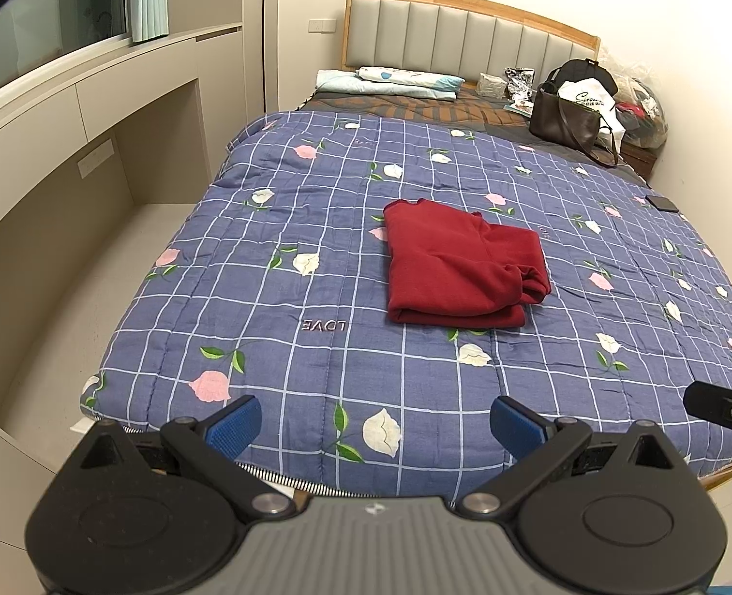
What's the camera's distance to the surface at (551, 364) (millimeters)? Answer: 450
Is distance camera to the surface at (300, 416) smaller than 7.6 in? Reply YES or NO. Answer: NO
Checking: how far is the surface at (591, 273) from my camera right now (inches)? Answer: 23.8
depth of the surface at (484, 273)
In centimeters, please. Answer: 47.4
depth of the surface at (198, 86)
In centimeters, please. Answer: 118.2
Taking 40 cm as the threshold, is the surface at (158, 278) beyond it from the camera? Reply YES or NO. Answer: YES
